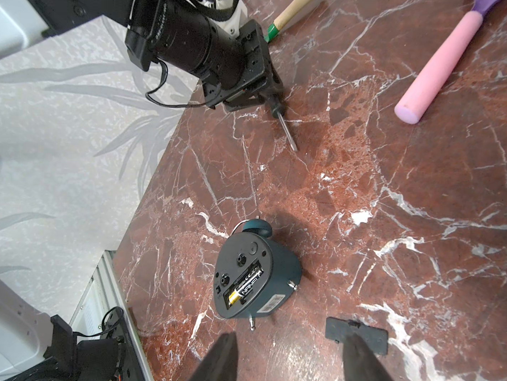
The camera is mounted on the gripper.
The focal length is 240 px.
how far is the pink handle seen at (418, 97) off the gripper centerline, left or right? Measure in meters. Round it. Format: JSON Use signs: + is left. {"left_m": -0.12}
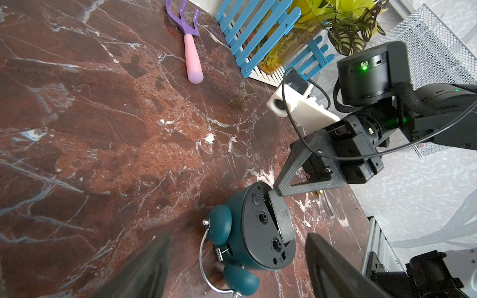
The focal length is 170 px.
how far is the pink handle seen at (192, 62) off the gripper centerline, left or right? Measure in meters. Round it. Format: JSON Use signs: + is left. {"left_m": 0.07}
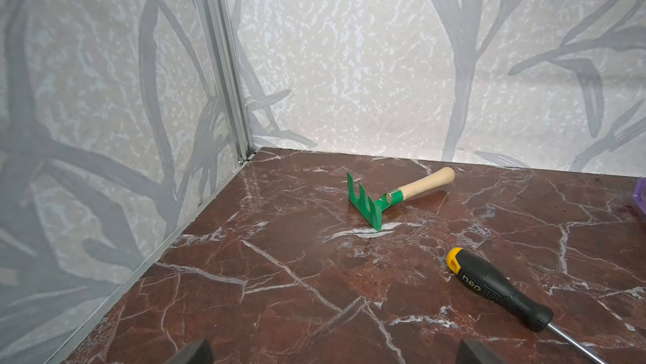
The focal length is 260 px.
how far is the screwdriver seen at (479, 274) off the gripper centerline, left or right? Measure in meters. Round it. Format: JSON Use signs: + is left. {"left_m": -0.13}
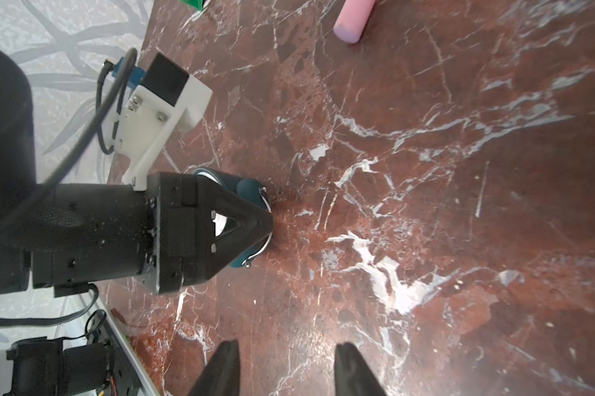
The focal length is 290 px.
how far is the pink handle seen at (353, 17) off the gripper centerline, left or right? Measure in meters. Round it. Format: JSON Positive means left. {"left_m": -0.06}
